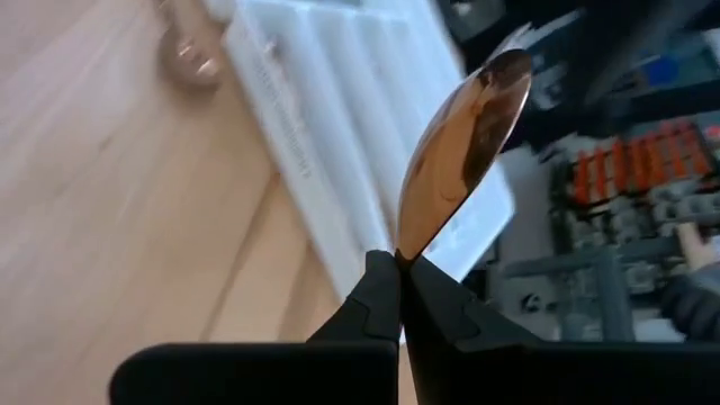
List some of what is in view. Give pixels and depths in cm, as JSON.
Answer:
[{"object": "shiny copper spoon", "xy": [461, 146], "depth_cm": 8.3}]

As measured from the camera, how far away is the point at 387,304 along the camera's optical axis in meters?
0.070

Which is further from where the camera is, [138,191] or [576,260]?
[576,260]

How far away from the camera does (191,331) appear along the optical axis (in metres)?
0.202

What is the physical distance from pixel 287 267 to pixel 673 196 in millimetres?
3394

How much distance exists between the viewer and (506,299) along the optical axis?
221.8 cm

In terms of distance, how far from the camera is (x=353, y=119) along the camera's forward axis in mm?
341

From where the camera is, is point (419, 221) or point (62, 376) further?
point (62, 376)

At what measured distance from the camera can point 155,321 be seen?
0.191 meters

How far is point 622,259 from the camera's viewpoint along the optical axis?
1.636 metres

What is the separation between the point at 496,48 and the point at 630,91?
0.255m

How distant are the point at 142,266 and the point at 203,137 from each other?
0.295 feet

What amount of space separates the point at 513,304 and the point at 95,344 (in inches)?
94.68

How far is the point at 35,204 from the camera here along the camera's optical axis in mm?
168

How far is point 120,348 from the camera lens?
0.177 m

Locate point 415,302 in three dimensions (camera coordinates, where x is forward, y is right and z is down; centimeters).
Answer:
(7.9, 1.1, 2.1)

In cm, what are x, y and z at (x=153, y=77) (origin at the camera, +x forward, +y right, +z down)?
(22.4, -13.0, -8.0)

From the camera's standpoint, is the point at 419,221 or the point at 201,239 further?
the point at 201,239
